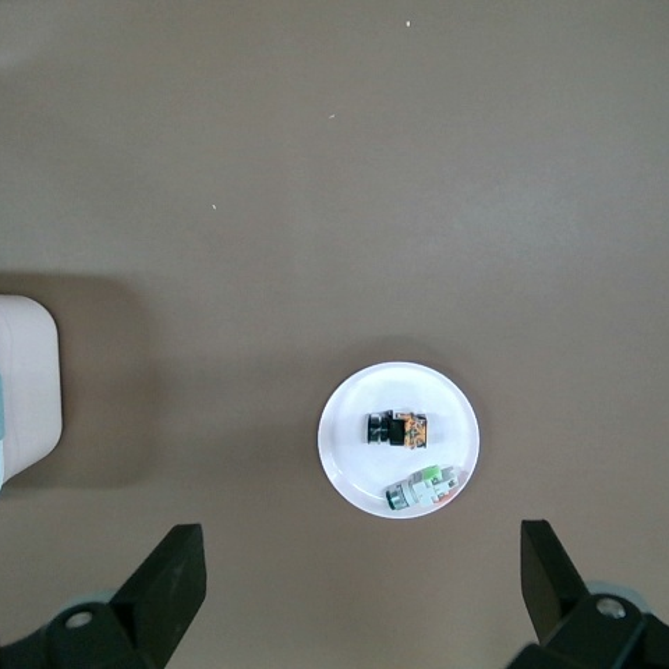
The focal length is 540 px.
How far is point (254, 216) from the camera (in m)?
0.610
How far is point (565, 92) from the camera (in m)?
0.585
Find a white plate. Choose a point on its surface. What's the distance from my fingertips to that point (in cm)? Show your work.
Where the fingertips would meet: at (362, 533), depth ≈ 16.4 cm
White plate: at (361, 467), depth ≈ 63.3 cm
Forward = object depth − fingertip depth = 63.3 − 16.4 = 46.9 cm
Right of the fingertips ≈ -3.1 cm
Down from the fingertips ≈ 9.4 cm
Straight-line distance = √(forward² + right² + down²) = √(46.9² + (-3.1)² + 9.4²) = 47.9 cm
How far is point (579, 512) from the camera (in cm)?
63.4
